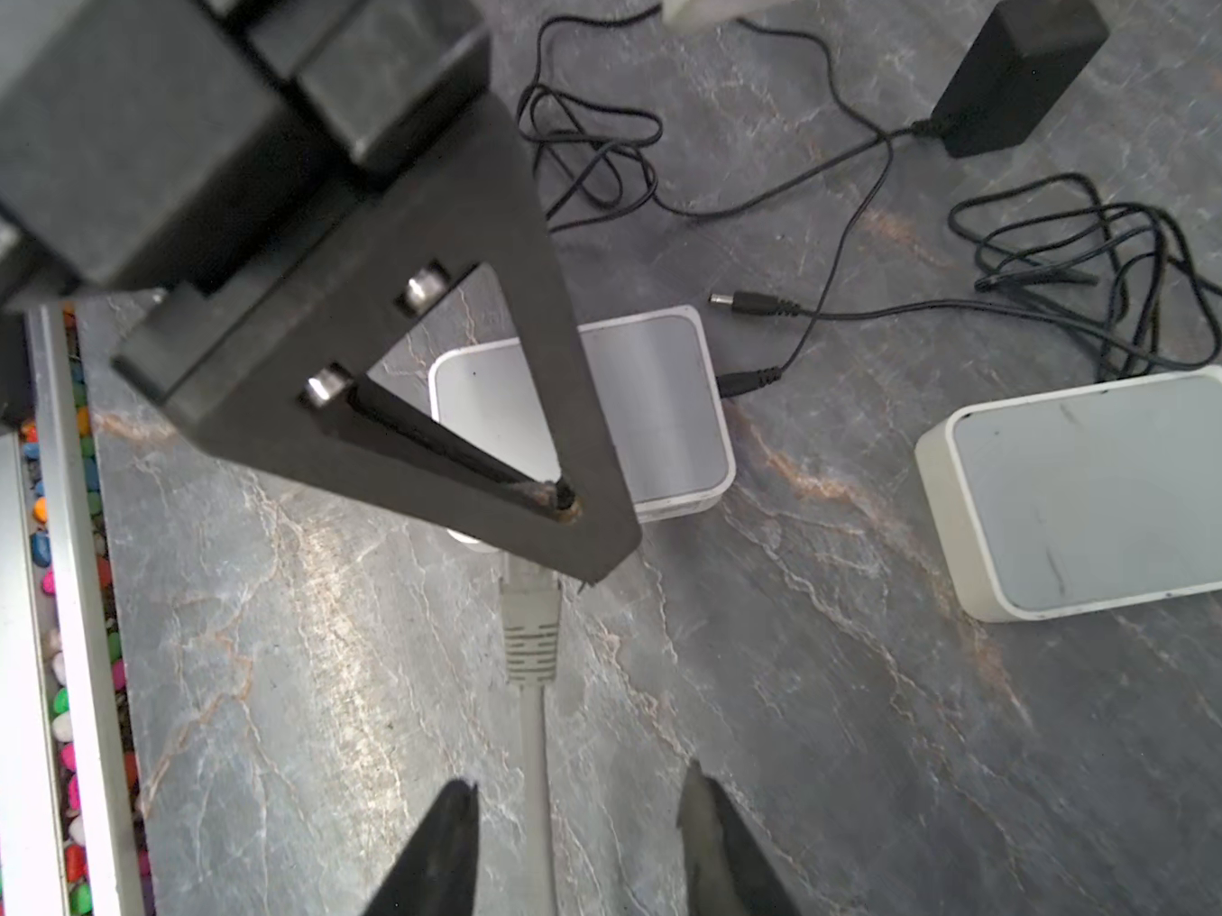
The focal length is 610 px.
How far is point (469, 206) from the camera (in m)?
0.084
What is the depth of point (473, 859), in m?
0.089
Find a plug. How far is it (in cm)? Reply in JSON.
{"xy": [1042, 35], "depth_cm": 22.1}
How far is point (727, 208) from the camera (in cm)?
26.2
